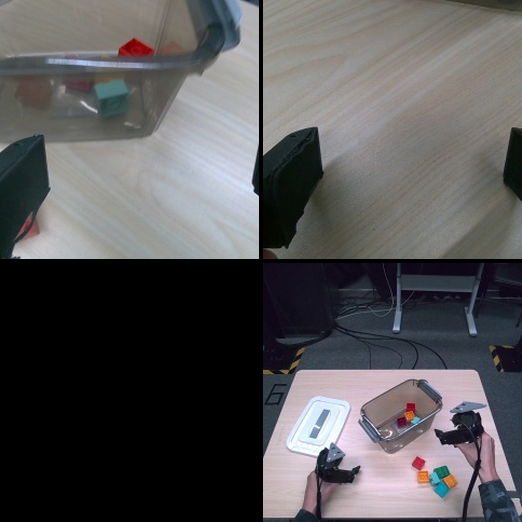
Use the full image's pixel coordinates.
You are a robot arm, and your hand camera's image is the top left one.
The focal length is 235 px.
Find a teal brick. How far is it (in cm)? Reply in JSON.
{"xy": [112, 97], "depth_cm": 17.0}
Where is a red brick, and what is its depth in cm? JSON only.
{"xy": [135, 47], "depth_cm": 28.0}
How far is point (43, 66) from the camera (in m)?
0.125
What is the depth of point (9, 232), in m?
0.067
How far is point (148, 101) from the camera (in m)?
0.180
